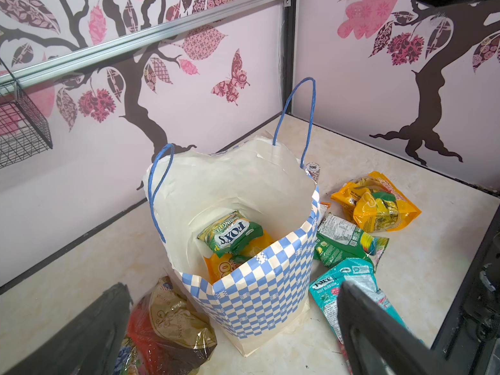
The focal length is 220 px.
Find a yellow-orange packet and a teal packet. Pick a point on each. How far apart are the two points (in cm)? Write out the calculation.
Yellow-orange packet: at (377, 207), depth ≈ 48.6 cm
Teal packet: at (353, 269), depth ≈ 43.3 cm
Offset across the image ≈ 13.9 cm
Depth offset = 48.6 − 43.3 = 5.3 cm
Distance = √(offset across the image² + depth offset²) = √(13.9² + 5.3²) = 14.9 cm
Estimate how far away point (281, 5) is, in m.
0.80
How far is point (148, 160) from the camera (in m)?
0.72
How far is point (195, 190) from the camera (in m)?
0.46
